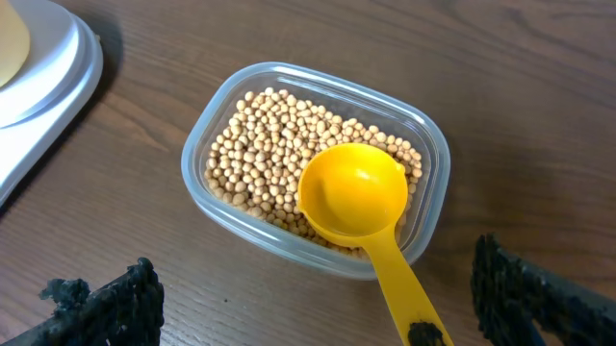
depth order the spot at [546, 166] vs the spot at [285, 289] - farther: The spot at [546, 166]
depth order the spot at [173, 148] vs the spot at [202, 38] - farther: The spot at [202, 38]
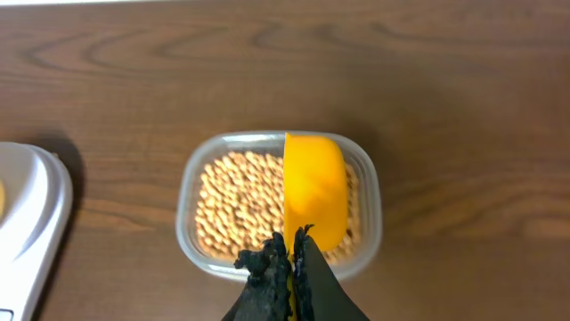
depth order the spot at [36, 146] vs the spot at [487, 276] - farther: The spot at [36, 146]
depth order the spot at [238, 195] vs the spot at [520, 108] - farther: The spot at [520, 108]
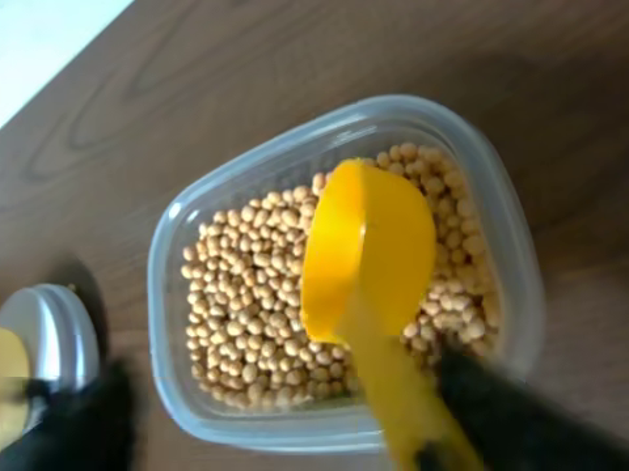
depth order the spot at [207, 382] vs the spot at [17, 386] - farther: The spot at [17, 386]
depth order the spot at [585, 361] vs the spot at [211, 262] - farther: The spot at [211, 262]
